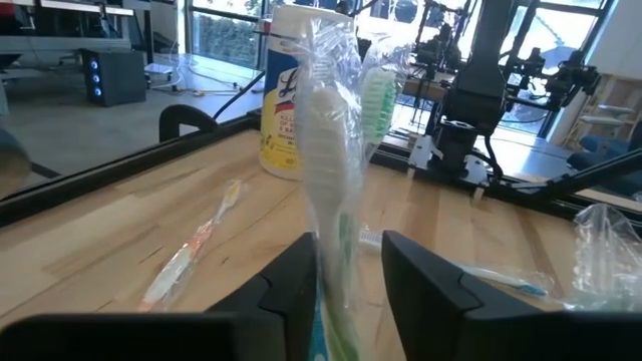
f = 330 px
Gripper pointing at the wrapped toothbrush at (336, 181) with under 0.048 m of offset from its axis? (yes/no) Yes.
